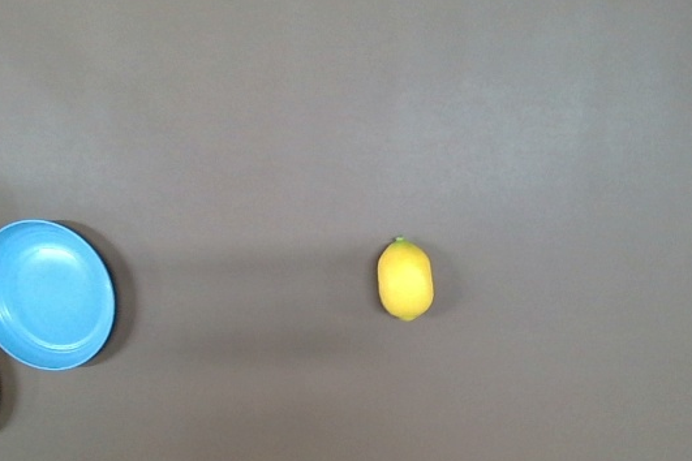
**Would the claim that the lemon is smaller than the plate near (44, 297) be incorrect for the real objects?
A: no
B: yes**
A

**Which would more easily pass through a narrow gap, the plate near (44, 297) or the lemon?
A: the lemon
B: the plate**
A

**The plate near (44, 297) never gets reached by a sideways scan starting at the image centre if the scan goes which way, right or left?
A: right
B: left**
A

